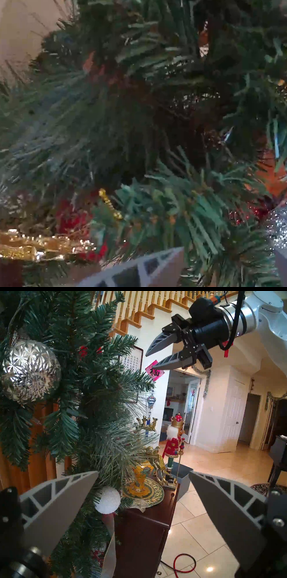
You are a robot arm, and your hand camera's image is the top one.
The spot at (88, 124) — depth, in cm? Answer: 19.2
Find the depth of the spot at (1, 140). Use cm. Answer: 22.6
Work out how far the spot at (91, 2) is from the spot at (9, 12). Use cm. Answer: 127.0
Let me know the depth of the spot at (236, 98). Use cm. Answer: 17.7
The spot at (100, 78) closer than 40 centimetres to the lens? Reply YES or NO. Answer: YES
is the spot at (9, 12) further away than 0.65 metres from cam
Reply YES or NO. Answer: YES
